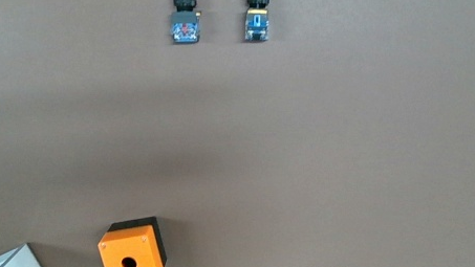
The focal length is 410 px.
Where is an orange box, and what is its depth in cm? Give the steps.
Position in the image: (132, 252)
Edges: (101, 260), (162, 249)
Size in pixels = √((162 − 101)² + (260 − 249)²) = 62 px
True size ≈ 8.6 cm
Depth = focal length × true size ÷ size in pixels = 410 × 8.6 ÷ 62 = 56.9 cm
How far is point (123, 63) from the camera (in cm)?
56.6
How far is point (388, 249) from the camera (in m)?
0.622
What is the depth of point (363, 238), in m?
0.619
